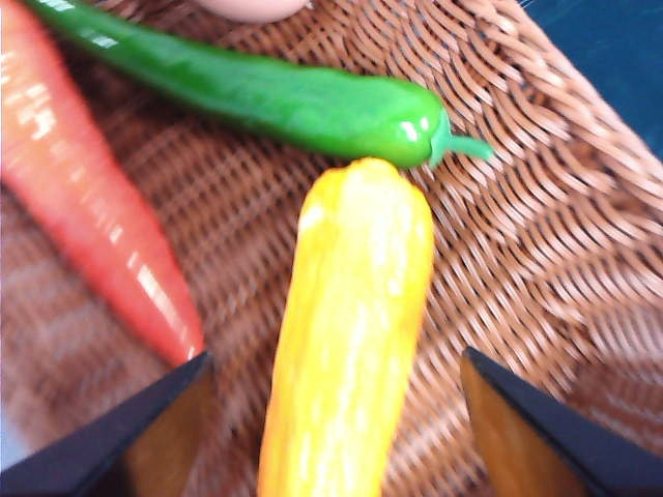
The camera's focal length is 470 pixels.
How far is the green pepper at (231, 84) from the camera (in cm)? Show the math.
Physical size ≈ 15.4 cm
Edges: (83, 48), (492, 148)
Size in pixels = sqrt((492 - 83)^2 + (148 - 48)^2) = 421 px
Distance from the camera = focal length * physical size / size in pixels = 470 * 15.4 / 421 = 17.2 cm
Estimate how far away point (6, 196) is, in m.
0.17
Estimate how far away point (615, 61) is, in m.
0.21
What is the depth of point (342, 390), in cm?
14.3
